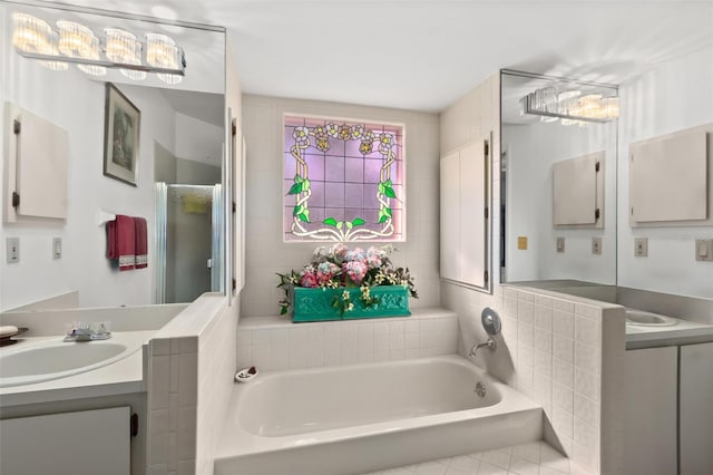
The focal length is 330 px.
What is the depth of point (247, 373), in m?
2.029
